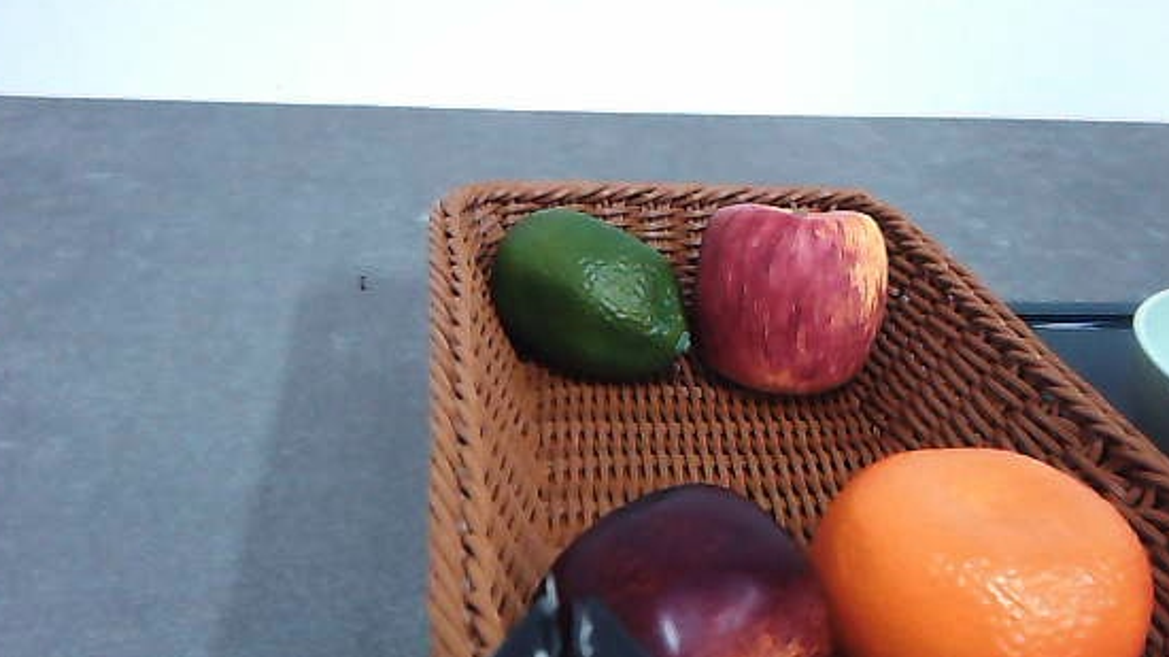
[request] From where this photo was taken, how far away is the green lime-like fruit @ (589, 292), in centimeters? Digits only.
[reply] 34.8
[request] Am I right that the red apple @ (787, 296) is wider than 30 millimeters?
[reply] yes
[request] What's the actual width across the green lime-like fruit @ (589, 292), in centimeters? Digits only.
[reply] 7.9
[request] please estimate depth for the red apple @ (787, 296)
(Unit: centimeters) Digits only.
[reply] 33.5
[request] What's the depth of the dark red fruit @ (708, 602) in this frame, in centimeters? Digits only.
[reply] 20.0
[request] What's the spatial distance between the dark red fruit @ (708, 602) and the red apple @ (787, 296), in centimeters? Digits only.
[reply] 16.2
